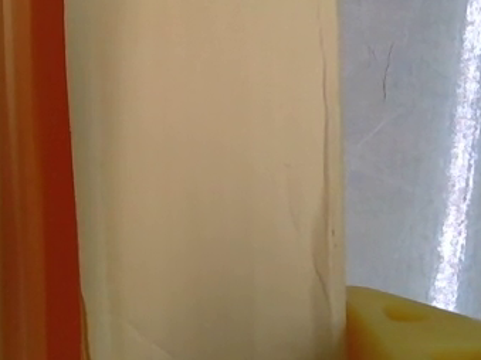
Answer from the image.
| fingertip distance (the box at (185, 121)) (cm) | 4.3 |
